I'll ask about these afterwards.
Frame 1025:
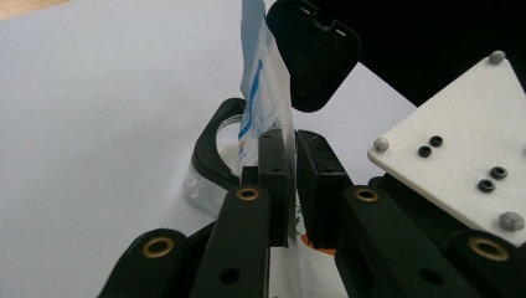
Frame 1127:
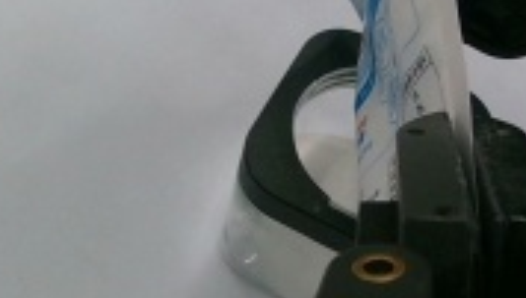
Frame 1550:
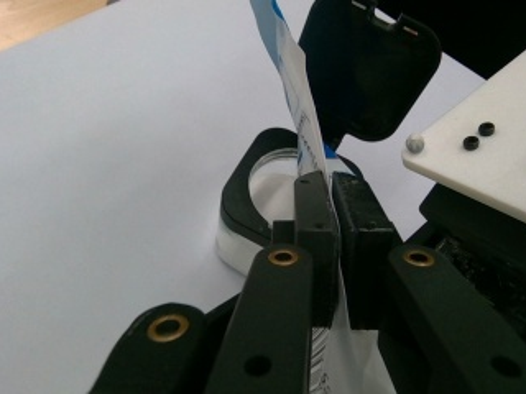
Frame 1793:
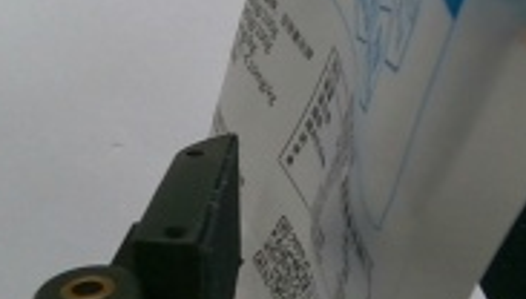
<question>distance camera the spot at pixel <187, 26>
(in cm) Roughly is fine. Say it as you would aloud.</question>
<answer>Twenty-five centimetres.</answer>
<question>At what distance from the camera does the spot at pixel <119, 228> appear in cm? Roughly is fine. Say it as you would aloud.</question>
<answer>Nineteen centimetres.</answer>
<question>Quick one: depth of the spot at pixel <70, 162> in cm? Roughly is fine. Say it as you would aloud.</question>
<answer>Twenty-one centimetres.</answer>
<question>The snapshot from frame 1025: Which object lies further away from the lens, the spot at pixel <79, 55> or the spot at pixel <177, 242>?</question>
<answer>The spot at pixel <79, 55>.</answer>
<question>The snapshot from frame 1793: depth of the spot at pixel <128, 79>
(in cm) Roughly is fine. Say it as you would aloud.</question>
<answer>Twenty-three centimetres.</answer>
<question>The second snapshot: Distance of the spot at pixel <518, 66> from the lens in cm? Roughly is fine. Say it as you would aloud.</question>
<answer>Thirty-four centimetres.</answer>
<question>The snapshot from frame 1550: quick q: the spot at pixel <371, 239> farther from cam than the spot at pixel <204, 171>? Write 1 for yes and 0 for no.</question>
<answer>0</answer>
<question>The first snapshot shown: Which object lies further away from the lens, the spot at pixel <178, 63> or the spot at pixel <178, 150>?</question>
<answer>The spot at pixel <178, 63>.</answer>
